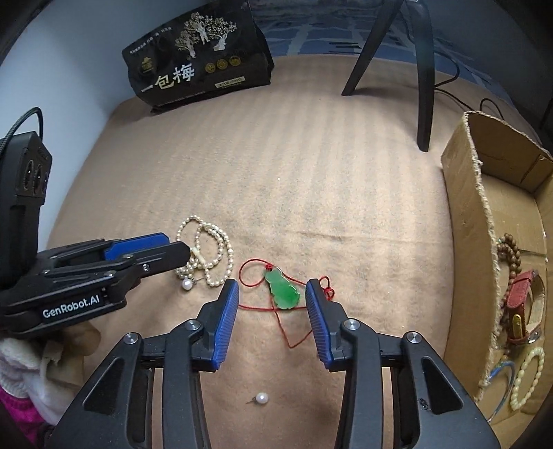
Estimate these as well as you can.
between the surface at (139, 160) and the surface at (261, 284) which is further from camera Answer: the surface at (139, 160)
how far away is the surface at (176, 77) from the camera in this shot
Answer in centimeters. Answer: 24.6 centimeters
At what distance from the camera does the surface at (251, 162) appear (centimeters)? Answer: 19.8 centimeters
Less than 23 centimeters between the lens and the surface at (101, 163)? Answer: nope
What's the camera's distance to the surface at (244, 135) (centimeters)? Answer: 21.8 centimeters
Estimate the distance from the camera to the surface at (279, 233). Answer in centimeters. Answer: 16.1 centimeters
